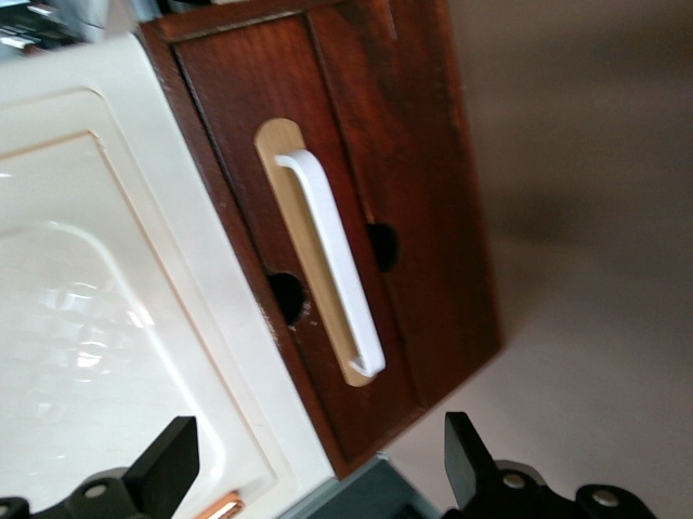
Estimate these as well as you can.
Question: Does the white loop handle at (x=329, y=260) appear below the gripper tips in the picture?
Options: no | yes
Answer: no

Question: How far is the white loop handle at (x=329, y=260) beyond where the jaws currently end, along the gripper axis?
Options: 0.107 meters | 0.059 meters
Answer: 0.107 meters

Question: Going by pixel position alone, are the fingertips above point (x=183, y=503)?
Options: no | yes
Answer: yes

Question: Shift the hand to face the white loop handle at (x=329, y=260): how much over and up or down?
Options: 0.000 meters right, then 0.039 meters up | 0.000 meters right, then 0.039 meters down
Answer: 0.000 meters right, then 0.039 meters up

